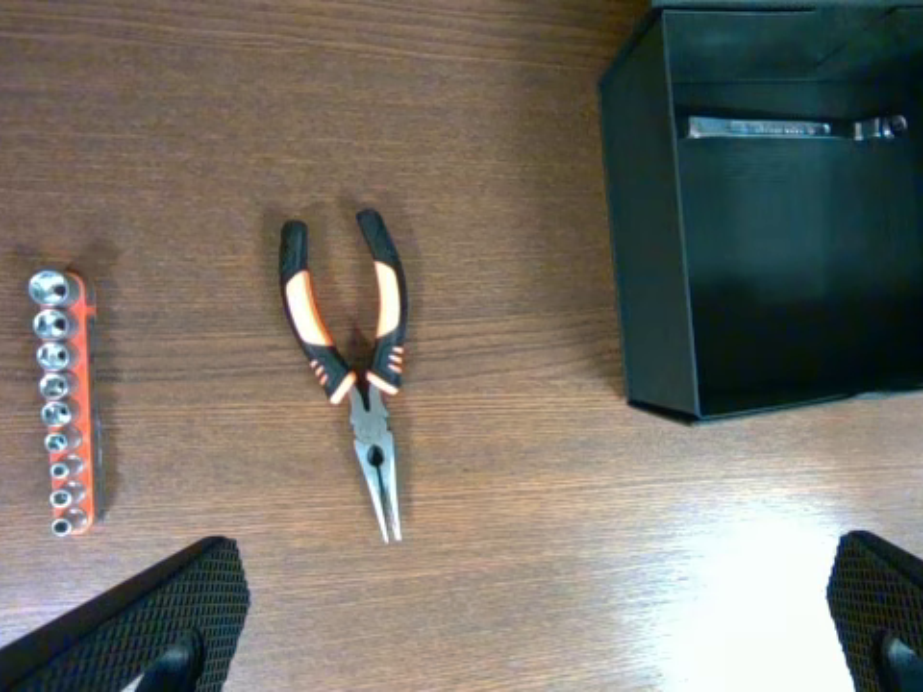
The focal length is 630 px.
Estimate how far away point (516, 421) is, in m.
0.34
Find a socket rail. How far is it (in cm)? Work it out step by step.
Position in the image: (70, 402)
Edges: (57, 270), (82, 532)
Span in the image = sqrt((82 - 57)^2 + (532 - 270)^2) = 263 px
Actual span: about 11.9 cm
Depth = focal length * actual span / span in the image = 630 * 11.9 / 263 = 28.5 cm
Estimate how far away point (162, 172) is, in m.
0.30
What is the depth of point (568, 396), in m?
0.34
